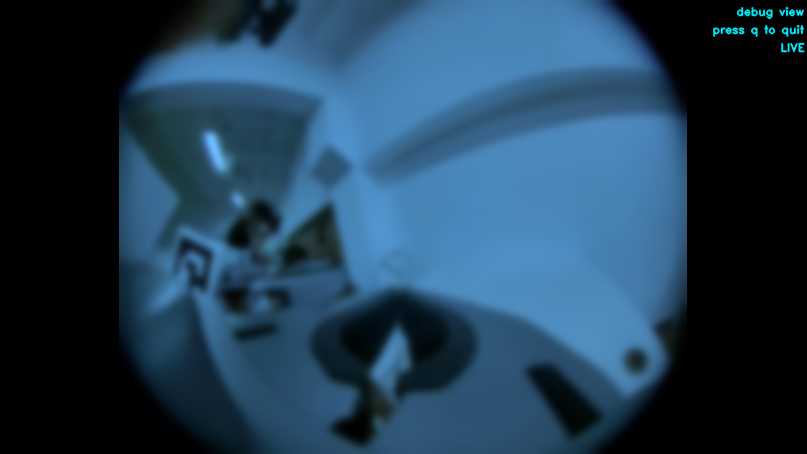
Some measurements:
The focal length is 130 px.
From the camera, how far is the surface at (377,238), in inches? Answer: 32.4 in
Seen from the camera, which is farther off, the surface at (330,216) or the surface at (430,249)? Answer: the surface at (330,216)
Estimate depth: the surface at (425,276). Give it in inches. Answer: 28.0 in
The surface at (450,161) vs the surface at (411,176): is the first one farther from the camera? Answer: nope
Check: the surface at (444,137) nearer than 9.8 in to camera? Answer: nope
